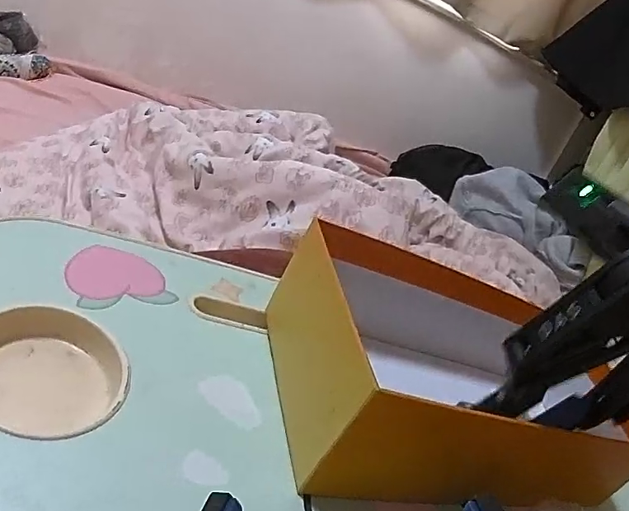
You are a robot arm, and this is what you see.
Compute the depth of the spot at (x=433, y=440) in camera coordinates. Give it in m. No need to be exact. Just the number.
0.19

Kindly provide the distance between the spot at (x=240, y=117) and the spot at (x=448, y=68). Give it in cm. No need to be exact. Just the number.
64

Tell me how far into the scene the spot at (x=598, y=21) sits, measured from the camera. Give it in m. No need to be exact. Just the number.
1.15

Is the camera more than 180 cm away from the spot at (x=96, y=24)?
No

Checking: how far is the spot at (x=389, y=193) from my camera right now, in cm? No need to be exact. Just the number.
108

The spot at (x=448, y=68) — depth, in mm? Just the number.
1408

